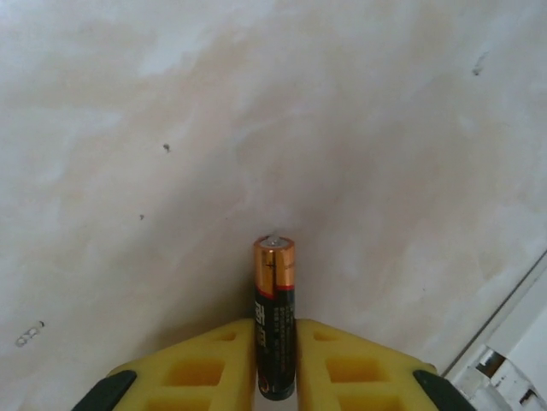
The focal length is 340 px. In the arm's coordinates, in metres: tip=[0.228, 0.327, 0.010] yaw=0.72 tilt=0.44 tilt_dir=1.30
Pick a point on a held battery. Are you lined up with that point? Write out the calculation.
Held battery: at (273, 292)
Spot straight below the gripper: (275, 336)
Offset right in the image ≈ -0.006 m
Offset up in the image ≈ 0.019 m
Image right, in the arm's axes = (cos(yaw), sin(yaw)) = (cos(0.72), sin(0.72)) = (0.752, 0.659)
Image up, in the arm's axes = (-sin(yaw), cos(yaw)) = (-0.659, 0.752)
Move = offset right × image right + offset up × image up = -0.006 × (0.752, 0.659) + 0.019 × (-0.659, 0.752) = (-0.017, 0.010) m
New position = tip + move = (0.228, 0.327) + (-0.017, 0.010) = (0.211, 0.337) m
Distance to move = √((-0.017)² + 0.010²) = 0.01972 m
Lined up (within 0.02 m)? 0.01972 < 0.02, so yes
